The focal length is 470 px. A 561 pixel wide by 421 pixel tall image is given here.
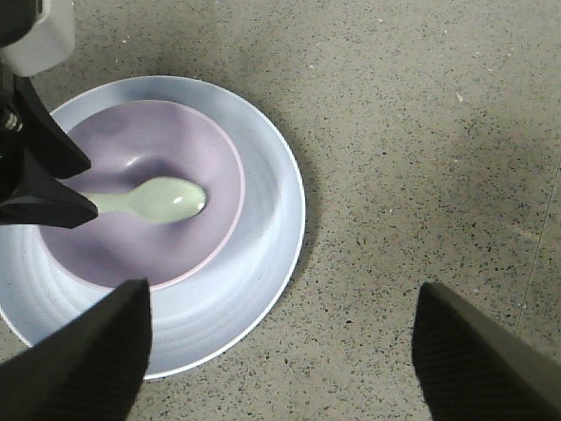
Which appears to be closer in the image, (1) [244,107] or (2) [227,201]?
(2) [227,201]

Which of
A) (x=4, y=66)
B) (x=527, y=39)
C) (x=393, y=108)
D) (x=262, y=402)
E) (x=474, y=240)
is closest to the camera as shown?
(x=4, y=66)

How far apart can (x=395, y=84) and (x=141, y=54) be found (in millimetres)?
224

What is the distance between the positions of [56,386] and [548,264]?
35.2 cm

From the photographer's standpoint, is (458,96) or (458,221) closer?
(458,221)

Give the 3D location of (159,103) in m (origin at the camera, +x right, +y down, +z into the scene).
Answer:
(-0.083, -0.074, 0.324)

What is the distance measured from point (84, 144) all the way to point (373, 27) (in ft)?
0.883

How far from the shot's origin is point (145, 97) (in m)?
0.376

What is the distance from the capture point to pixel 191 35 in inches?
16.73

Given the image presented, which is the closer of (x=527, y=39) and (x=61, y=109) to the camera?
(x=61, y=109)

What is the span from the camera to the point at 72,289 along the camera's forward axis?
1.074 ft

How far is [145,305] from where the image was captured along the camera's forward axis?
4.44 inches

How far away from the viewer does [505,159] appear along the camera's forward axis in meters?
0.373

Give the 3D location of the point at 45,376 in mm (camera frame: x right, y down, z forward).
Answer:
(-36, 26, 75)

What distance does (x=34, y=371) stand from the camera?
7.7 centimetres

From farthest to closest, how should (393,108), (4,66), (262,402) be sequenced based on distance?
(393,108) > (262,402) > (4,66)

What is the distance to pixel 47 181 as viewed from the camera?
0.750 ft

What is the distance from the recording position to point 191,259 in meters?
0.309

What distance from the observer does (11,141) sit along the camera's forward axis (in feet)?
0.779

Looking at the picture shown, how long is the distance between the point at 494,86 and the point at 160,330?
0.330 metres

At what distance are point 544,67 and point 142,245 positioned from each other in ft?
1.196

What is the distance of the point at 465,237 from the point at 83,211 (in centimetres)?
26.0

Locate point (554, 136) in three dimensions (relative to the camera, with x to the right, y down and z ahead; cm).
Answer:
(22.2, -6.0, 38.1)
